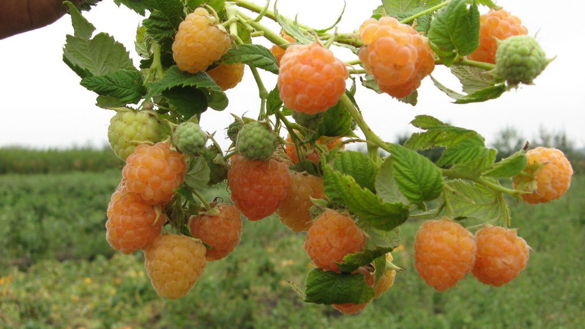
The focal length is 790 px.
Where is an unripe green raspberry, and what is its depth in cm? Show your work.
Pixel: (520, 60)
Endpoints: (495, 71), (542, 49)
Apparent span = √((542 - 495)² + (71 - 49)²) = 52 px
Actual span ≈ 1.6 cm
Distance from the camera = focal length · actual span / apparent span = 790 · 1.6 / 52 = 24.3 cm
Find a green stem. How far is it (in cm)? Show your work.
Pixel: (469, 64)
Endpoints: (435, 60), (495, 66)
Apparent span = √((495 - 435)² + (66 - 60)²) = 60 px
Actual span ≈ 2.1 cm
Distance from the camera = focal length · actual span / apparent span = 790 · 2.1 / 60 = 27.6 cm
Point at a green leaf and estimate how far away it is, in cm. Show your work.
Pixel: (363, 201)
Endpoints: (324, 178), (401, 223)
Apparent span = √((401 - 324)² + (223 - 178)²) = 89 px
Actual span ≈ 2.9 cm
Distance from the camera = focal length · actual span / apparent span = 790 · 2.9 / 89 = 25.7 cm
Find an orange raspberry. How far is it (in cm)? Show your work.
Pixel: (395, 55)
Endpoints: (367, 19), (418, 87)
Apparent span = √((418 - 367)² + (87 - 19)²) = 85 px
Actual span ≈ 2.8 cm
Distance from the camera = focal length · actual span / apparent span = 790 · 2.8 / 85 = 26.0 cm
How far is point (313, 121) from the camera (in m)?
0.288
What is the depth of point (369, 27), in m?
0.260
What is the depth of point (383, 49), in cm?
25.4
